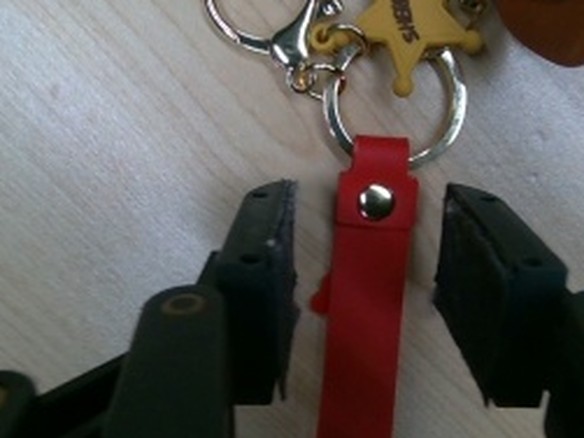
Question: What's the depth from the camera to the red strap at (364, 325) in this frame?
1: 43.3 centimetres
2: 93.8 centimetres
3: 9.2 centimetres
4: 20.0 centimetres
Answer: 3

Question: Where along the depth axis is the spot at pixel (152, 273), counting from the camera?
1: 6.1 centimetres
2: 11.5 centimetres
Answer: 2

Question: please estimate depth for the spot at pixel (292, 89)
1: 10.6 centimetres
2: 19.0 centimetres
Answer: 1

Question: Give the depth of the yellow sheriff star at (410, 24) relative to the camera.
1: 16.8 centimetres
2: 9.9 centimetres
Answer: 2

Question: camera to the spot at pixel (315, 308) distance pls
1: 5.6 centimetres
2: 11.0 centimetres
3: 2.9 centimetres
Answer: 2

